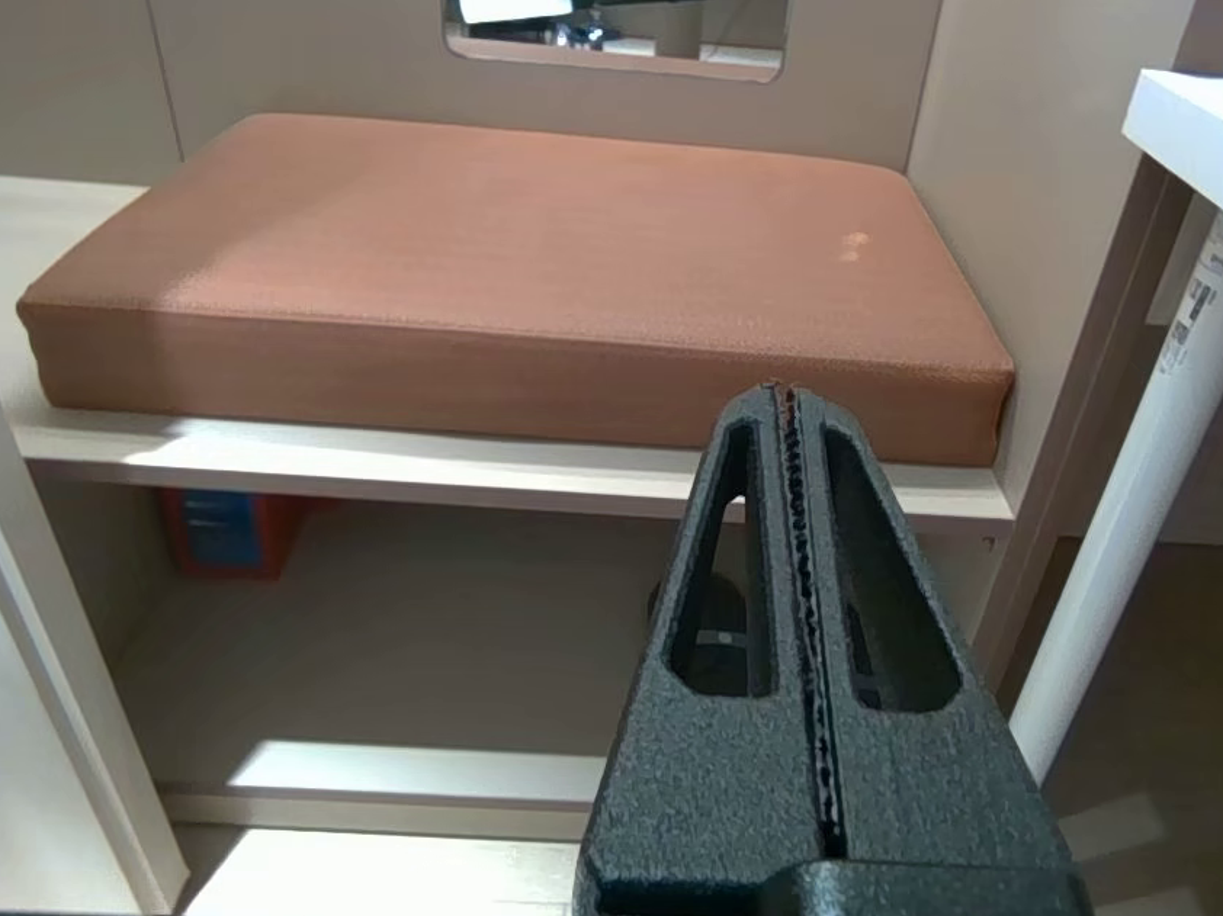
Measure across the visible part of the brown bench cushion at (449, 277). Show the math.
Real size ≈ 65.2 cm
Edge pixels: (68, 253), (982, 312)
Size in pixels = sqrt((982 - 68)^2 + (312 - 253)^2) = 916 px
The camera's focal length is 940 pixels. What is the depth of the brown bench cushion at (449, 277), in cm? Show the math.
Depth = focal length * real size / size in pixels = 940 * 65.2 / 916 = 66.9 cm
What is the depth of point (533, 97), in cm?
93.5
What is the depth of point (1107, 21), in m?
0.538
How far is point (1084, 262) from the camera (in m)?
0.556
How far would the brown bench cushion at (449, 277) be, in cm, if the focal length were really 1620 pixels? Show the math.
Depth = focal length * real size / size in pixels = 1620 * 65.2 / 916 = 115.3 cm
